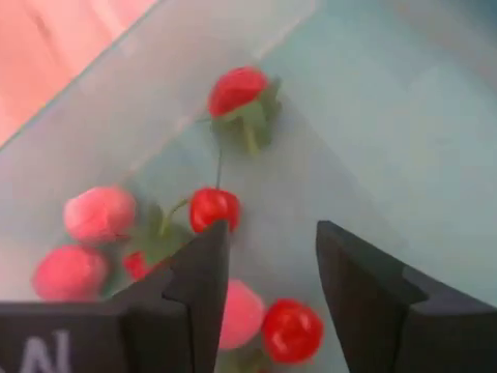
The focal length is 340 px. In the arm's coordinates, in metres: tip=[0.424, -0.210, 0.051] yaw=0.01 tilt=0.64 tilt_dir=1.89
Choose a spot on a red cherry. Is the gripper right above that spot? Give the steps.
Red cherry: pixel (291, 322)
Going straight down, the gripper lands at: (292, 252)
Error right in the image ≈ 0.001 m
Error up in the image ≈ -0.029 m
Image right, in the arm's axes = (cos(yaw), sin(yaw)) = (cos(0.01), sin(0.01)) = (1.000, 0.010)
Image up, in the arm's axes = (-sin(yaw), cos(yaw)) = (-0.010, 1.000)
Move = error right × image right + error up × image up = 0.001 × (1.000, 0.010) + (-0.029) × (-0.010, 1.000) = (0.001, -0.029) m
New position = tip + move = (0.424, -0.210) + (0.001, -0.029) = (0.425, -0.239) m
Length of the move = √(0.001² + (-0.029)²) = 0.029 m
Lined up (within 0.02 m)? 0.029 ≥ 0.02, so no
